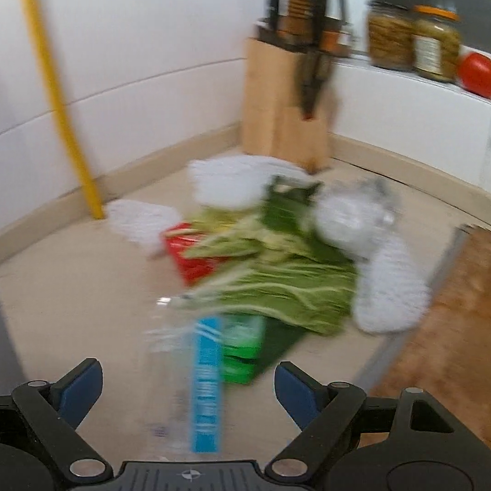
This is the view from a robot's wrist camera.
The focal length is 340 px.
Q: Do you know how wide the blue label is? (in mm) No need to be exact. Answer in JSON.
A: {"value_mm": 20}
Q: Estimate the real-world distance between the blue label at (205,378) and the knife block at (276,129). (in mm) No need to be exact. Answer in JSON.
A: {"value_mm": 411}
